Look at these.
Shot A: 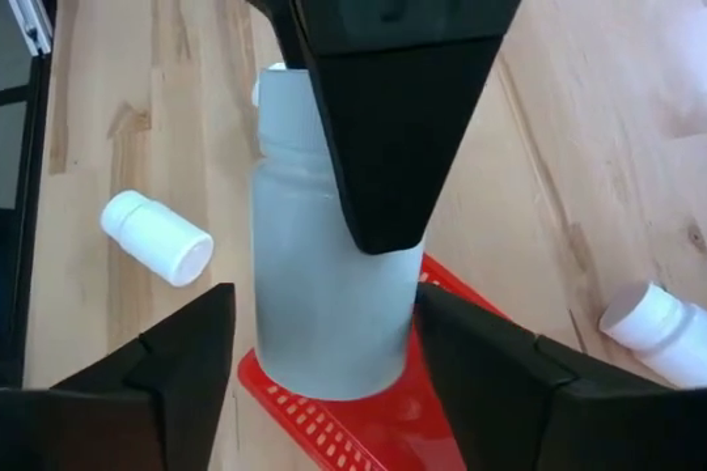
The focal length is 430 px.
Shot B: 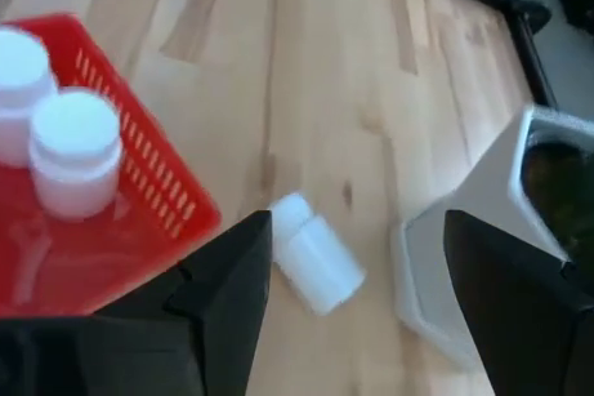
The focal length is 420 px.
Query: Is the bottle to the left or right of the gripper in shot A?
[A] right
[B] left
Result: [A] right
